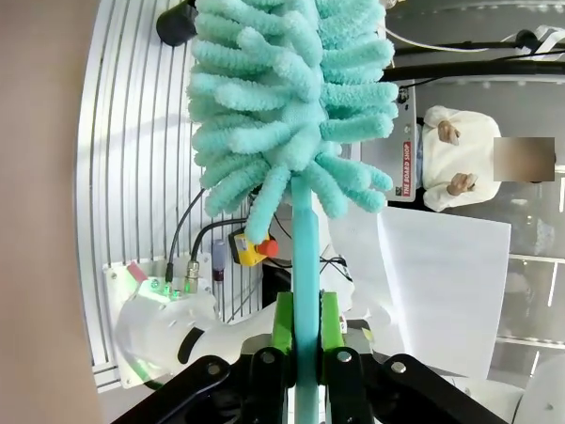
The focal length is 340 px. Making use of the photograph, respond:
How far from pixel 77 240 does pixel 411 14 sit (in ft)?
8.973

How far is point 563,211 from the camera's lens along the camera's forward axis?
1.651m

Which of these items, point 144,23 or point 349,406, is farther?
point 144,23

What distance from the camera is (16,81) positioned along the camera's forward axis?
292 mm

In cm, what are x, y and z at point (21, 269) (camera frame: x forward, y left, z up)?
(31.2, 30.8, -6.2)

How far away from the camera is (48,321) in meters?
0.338

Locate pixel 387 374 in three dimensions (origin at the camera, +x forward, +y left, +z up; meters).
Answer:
(0.088, -0.031, -0.047)

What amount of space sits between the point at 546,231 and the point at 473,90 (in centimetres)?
106.9

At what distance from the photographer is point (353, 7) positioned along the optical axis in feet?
0.365

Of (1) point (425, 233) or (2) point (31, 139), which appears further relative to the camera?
(1) point (425, 233)

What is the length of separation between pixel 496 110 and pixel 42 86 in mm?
2405

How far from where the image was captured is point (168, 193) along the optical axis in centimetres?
49.6

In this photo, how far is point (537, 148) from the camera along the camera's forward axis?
1679 millimetres

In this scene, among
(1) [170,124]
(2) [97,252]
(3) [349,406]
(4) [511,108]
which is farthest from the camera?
(4) [511,108]

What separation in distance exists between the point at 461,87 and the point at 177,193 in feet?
7.351

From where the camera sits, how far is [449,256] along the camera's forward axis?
22.08 inches

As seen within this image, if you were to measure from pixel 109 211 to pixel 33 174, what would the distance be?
0.122m

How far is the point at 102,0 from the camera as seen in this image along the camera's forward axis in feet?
1.189

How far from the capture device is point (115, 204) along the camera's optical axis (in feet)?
1.412

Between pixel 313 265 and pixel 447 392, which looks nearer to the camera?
pixel 447 392

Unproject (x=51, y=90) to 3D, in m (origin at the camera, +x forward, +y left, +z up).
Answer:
(0.336, 0.287, 0.154)

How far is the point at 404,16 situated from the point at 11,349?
2.895 m

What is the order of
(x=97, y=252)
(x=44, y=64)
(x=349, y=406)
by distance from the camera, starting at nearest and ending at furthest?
(x=349, y=406) < (x=44, y=64) < (x=97, y=252)
